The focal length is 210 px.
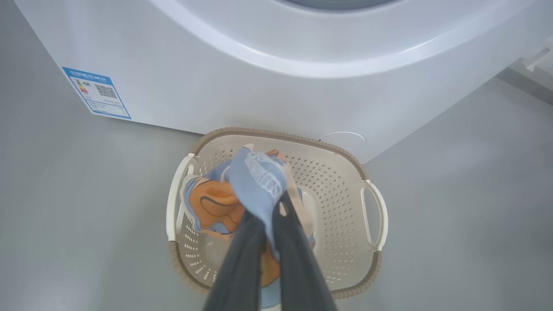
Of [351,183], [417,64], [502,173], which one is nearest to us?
[417,64]

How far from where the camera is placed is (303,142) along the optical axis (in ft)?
1.142

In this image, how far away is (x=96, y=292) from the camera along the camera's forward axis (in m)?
0.280

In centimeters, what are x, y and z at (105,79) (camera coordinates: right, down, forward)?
(-24.5, -10.4, 29.2)

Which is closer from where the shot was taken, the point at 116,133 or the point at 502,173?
the point at 116,133

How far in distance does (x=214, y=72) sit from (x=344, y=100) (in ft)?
0.633

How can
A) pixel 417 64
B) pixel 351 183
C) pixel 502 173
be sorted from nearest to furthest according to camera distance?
1. pixel 417 64
2. pixel 351 183
3. pixel 502 173

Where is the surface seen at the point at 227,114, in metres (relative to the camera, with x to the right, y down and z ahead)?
(-0.082, -0.063, 0.358)

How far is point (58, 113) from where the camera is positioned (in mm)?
365

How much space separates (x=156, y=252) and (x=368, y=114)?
1.321 feet

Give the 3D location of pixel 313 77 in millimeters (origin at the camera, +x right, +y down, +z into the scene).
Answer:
(50, -100, 280)

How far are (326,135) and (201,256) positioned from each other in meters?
0.291

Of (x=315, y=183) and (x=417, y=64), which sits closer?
(x=417, y=64)

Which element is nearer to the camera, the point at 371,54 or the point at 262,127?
the point at 371,54

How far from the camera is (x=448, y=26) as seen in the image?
0.225 meters

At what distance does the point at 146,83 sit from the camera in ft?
0.979

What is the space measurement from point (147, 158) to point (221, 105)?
0.582 feet

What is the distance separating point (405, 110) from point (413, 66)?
0.093m

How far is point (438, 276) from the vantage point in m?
0.436

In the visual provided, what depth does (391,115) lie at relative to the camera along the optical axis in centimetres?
34.4

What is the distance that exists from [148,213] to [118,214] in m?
0.045

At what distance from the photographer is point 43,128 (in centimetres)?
34.7

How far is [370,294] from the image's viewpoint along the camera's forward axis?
0.381 meters
